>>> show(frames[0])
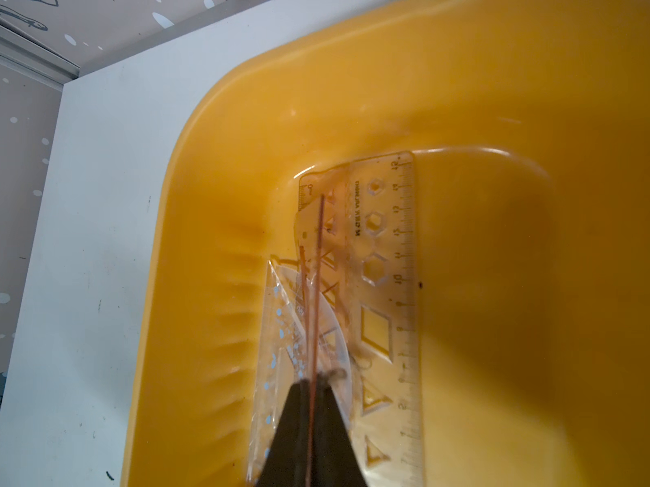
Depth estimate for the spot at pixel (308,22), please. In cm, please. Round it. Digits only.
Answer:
17
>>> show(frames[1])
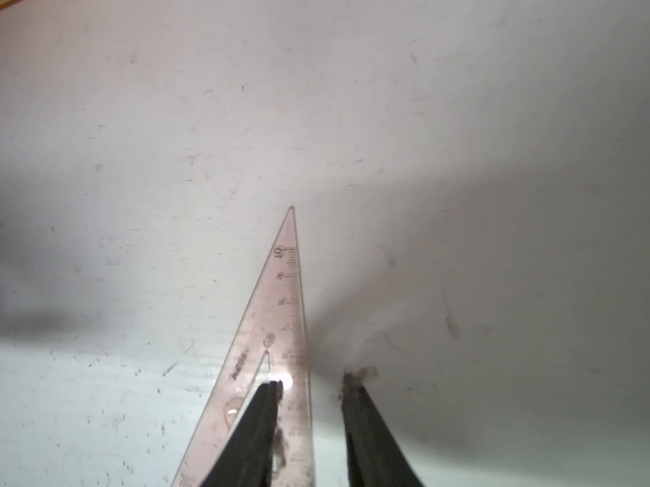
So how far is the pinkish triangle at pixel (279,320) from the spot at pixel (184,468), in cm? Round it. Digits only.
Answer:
8
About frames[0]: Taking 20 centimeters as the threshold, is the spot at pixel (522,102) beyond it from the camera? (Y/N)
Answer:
N
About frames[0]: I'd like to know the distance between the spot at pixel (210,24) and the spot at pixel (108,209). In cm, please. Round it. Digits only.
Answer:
19
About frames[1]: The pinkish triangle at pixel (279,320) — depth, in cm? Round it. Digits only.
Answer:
11
